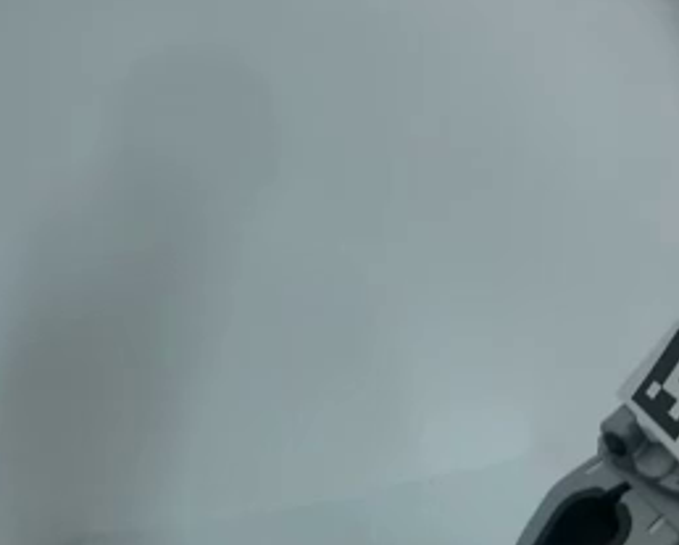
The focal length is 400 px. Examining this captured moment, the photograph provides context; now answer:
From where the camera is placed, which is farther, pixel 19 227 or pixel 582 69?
pixel 582 69

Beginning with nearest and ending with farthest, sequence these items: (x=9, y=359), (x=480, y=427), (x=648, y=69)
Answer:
(x=9, y=359)
(x=480, y=427)
(x=648, y=69)

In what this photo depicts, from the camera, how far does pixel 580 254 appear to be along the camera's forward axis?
0.63m

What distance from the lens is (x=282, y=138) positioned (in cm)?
49.7

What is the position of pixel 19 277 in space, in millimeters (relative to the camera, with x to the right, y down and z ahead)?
(-361, -11, 393)

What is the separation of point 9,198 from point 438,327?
22.12 inches

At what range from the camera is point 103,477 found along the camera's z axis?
397 millimetres

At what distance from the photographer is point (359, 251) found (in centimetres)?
51.6

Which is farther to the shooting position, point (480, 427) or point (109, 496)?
point (480, 427)

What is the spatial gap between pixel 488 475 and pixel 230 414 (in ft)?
1.28

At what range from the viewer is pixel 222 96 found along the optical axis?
18.78 inches

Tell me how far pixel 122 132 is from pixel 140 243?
0.432 feet

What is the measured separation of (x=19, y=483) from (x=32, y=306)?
0.21 metres

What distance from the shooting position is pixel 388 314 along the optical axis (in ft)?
1.71

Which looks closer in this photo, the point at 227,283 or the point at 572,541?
the point at 572,541

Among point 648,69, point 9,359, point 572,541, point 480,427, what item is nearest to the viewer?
point 572,541

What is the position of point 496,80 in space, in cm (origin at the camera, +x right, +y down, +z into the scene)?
(24.5, -32.0, 61.5)

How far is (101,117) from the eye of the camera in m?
0.43

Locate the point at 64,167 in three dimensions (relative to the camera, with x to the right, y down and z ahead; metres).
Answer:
(-0.310, -0.132, 0.416)

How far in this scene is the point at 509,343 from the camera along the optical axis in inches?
22.55

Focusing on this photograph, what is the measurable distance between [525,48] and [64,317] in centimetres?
80.8

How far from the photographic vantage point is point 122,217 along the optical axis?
0.43 metres

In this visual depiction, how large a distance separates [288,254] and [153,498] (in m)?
0.35
